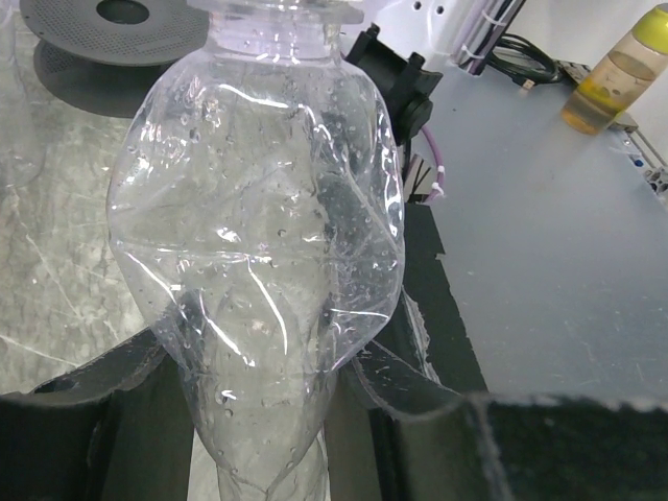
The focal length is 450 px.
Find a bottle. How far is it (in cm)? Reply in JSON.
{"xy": [621, 77], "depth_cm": 62.2}
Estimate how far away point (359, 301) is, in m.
0.089
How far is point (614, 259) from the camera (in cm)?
52.4
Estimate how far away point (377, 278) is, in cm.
9.0
